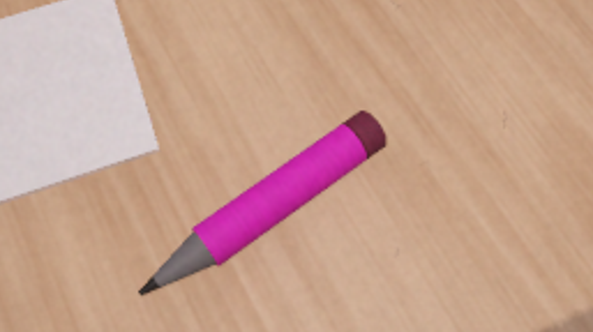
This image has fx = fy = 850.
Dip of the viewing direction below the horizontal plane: 64°
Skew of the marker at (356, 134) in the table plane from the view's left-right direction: 37°
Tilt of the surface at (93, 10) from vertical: 90°
